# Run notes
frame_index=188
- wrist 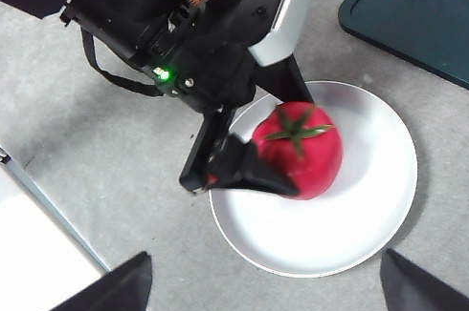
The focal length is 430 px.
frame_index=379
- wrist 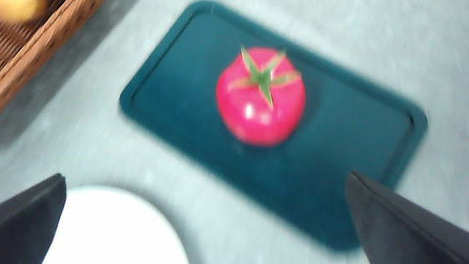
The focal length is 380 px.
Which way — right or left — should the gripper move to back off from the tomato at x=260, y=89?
left
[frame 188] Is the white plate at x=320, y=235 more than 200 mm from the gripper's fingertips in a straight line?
yes
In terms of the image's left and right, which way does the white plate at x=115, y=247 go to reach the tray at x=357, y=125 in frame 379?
right
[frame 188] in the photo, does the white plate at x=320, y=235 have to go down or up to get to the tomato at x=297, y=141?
up
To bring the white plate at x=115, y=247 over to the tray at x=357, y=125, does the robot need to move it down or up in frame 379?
up
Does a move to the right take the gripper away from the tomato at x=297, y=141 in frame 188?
no
